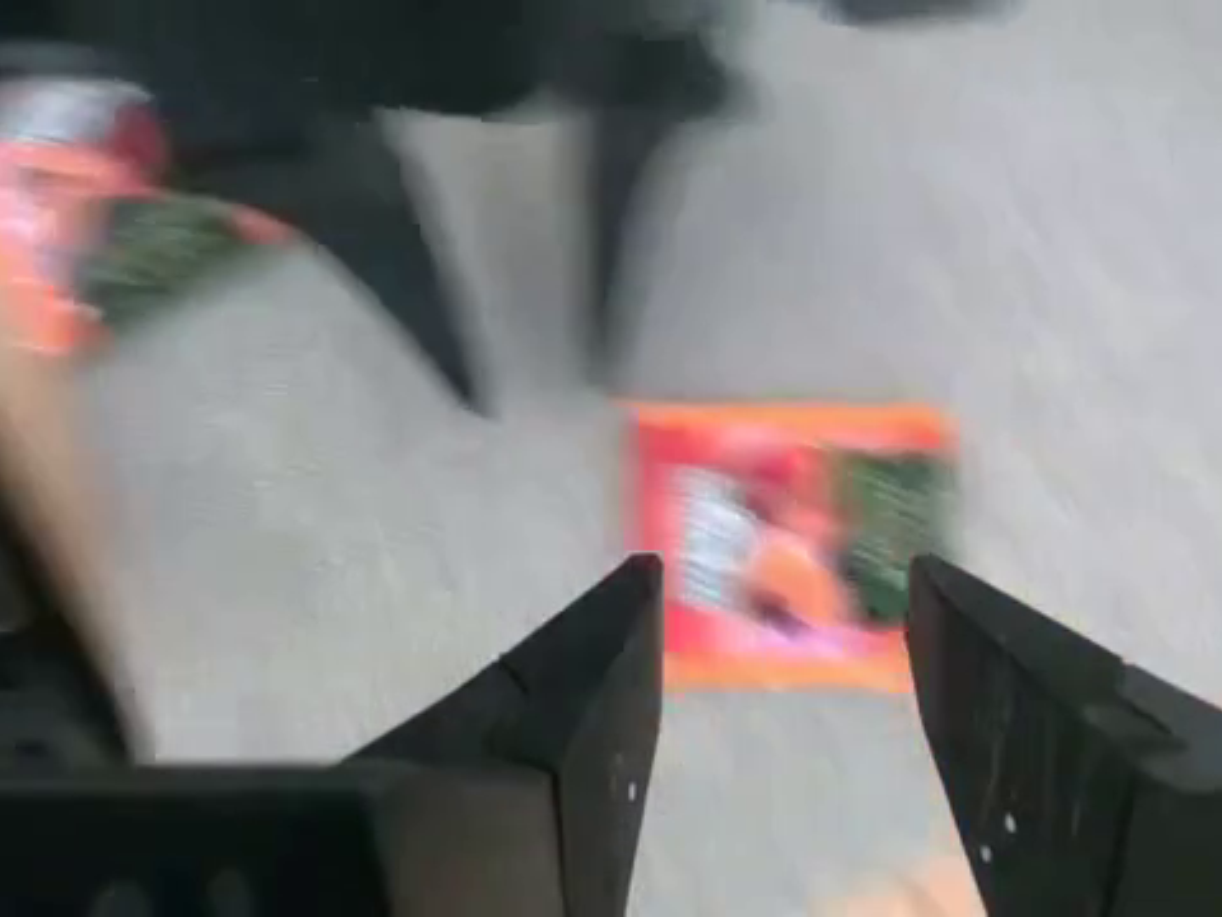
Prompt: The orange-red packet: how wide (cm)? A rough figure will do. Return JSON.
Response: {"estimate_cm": 7}

